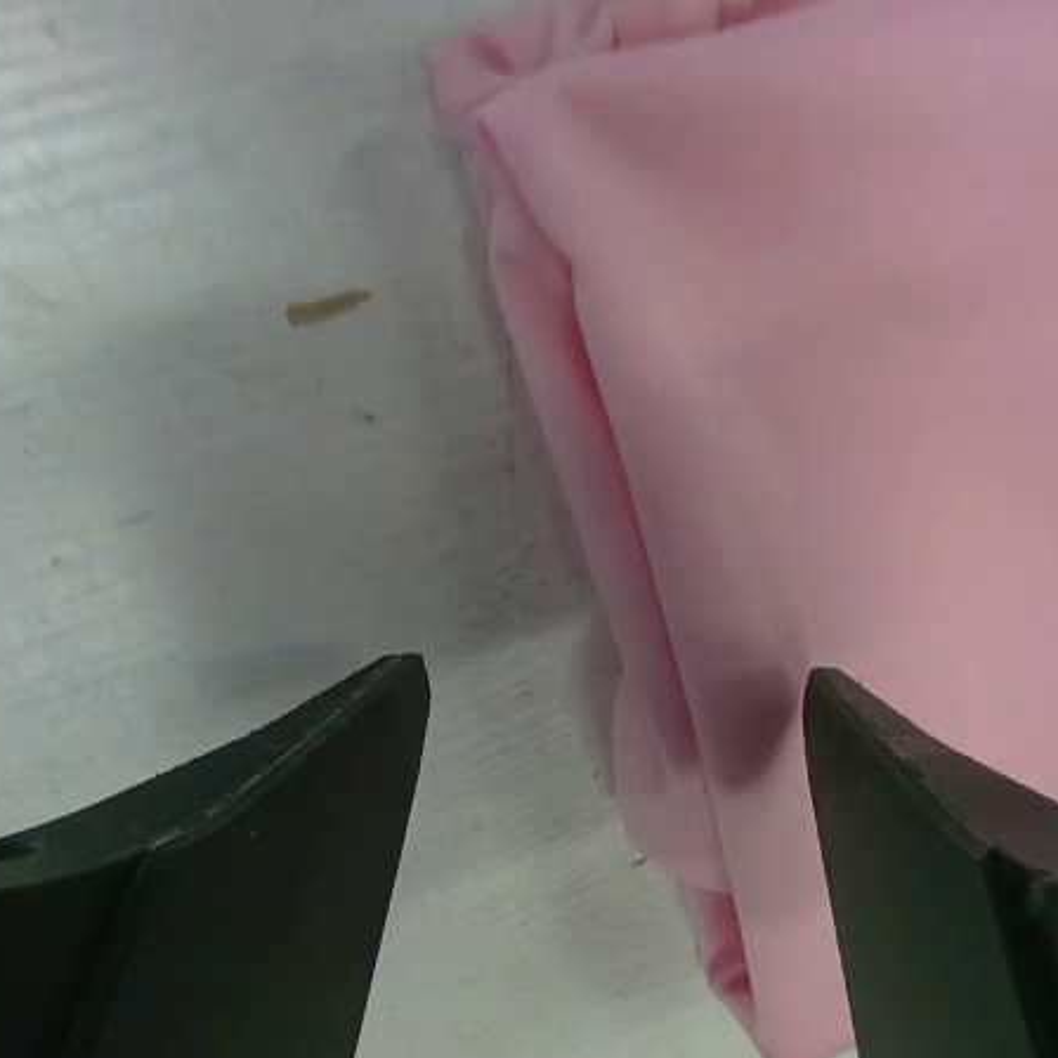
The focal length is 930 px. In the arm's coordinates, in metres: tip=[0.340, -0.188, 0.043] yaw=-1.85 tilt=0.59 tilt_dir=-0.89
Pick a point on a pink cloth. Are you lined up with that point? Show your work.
Pink cloth: pixel (959, 336)
Spot straight below the gripper: (564, 613)
Error right in the image: about 0.067 m
Error up in the image: about 0.049 m
Image right, in the arm's axes = (cos(yaw), sin(yaw)) = (cos(-1.85), sin(-1.85)) = (-0.276, -0.961)
Image up, in the arm's axes = (-sin(yaw), cos(yaw)) = (0.961, -0.276)
Move = error right * image right + error up * image up = 0.067 * (-0.276, -0.961) + 0.049 * (0.961, -0.276) = (0.029, -0.078) m
Target = tip + move = (0.340, -0.188) + (0.029, -0.078) = (0.369, -0.266) m
Distance to move = sqrt(0.029^2 + (-0.078)^2) = 0.083 m
Lined up (within 0.02 m)? 0.083 >= 0.02, so no
